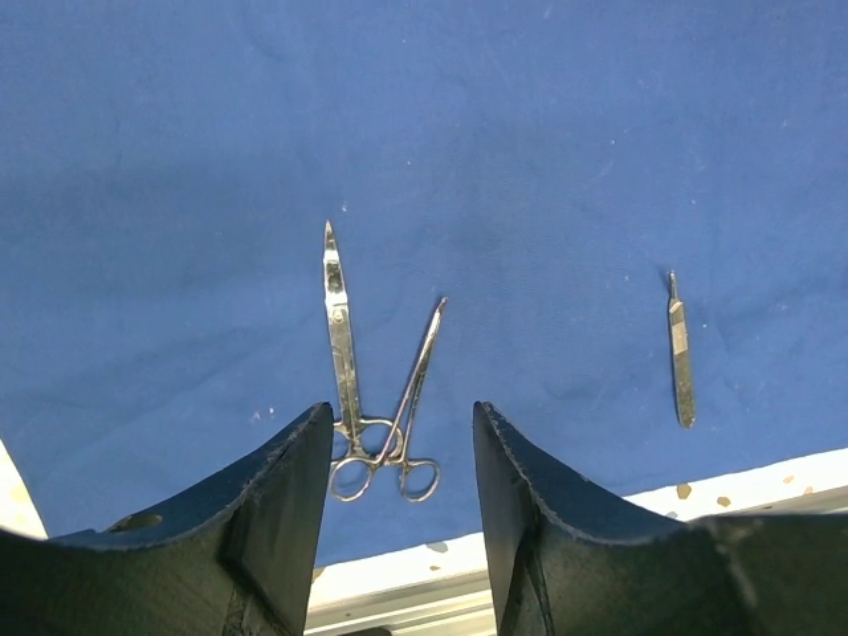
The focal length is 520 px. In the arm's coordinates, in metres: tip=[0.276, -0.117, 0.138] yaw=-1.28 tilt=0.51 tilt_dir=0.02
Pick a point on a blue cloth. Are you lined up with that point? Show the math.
Blue cloth: pixel (520, 159)
Where the gripper would land: (376, 286)
Error right in the image ≈ 0.071 m
Error up in the image ≈ 0.062 m
Image right, in the arm's axes = (cos(yaw), sin(yaw)) = (cos(-1.28), sin(-1.28)) = (0.287, -0.958)
Image up, in the arm's axes = (-sin(yaw), cos(yaw)) = (0.958, 0.287)
Move = error right · image right + error up · image up = 0.071 · (0.287, -0.958) + 0.062 · (0.958, 0.287) = (0.080, -0.050) m
New position = tip + move = (0.276, -0.117) + (0.080, -0.050) = (0.356, -0.167) m
Length of the move = √(0.080² + (-0.050)²) = 0.094 m
Lined up (within 0.02 m)? 0.094 ≥ 0.02, so no
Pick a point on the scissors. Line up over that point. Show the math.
Scissors: pixel (387, 457)
Where the gripper would land: (376, 286)
Error right in the image ≈ 0.004 m
Error up in the image ≈ -0.102 m
Image right, in the arm's axes = (cos(yaw), sin(yaw)) = (cos(-1.28), sin(-1.28)) = (0.287, -0.958)
Image up, in the arm's axes = (-sin(yaw), cos(yaw)) = (0.958, 0.287)
Move = error right · image right + error up · image up = 0.004 · (0.287, -0.958) + (-0.102) · (0.958, 0.287) = (-0.097, -0.033) m
New position = tip + move = (0.276, -0.117) + (-0.097, -0.033) = (0.179, -0.150) m
Length of the move = √((-0.097)² + (-0.033)²) = 0.102 m
Lined up already (within 0.02 m)? 0.102 ≥ 0.02, so no
